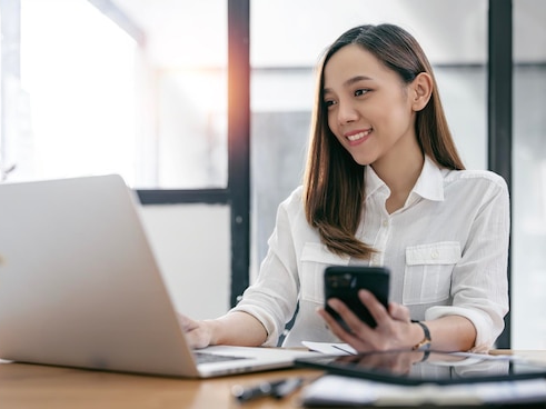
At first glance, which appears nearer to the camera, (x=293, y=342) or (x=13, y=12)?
(x=293, y=342)

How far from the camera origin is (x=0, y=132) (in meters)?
3.05

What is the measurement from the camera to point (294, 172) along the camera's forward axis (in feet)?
9.99

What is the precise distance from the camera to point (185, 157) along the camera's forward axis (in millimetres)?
3029

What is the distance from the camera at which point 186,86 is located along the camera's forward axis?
9.96 feet

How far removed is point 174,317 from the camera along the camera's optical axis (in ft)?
3.12

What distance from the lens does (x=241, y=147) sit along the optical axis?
298 cm

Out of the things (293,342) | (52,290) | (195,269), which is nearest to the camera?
(52,290)

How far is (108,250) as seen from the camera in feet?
3.14

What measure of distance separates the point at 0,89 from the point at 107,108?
0.43 m

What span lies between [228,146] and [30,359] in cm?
186

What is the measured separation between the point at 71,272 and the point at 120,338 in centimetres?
11

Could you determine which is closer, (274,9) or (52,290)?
(52,290)

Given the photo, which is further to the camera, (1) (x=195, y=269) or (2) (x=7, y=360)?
(1) (x=195, y=269)

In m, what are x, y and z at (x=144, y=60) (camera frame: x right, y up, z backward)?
(-0.51, 0.57, -3.06)

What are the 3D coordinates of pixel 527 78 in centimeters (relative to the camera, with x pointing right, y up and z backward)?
(99, 49, -304)

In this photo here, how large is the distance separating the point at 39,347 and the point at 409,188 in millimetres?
956

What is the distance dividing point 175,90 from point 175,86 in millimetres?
17

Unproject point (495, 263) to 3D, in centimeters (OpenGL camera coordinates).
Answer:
(45, -12, -160)

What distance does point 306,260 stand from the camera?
176 centimetres

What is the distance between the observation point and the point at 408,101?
70.5 inches

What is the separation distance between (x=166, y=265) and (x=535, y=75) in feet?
5.30

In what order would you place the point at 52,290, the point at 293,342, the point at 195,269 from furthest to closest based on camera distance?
the point at 195,269 > the point at 293,342 > the point at 52,290
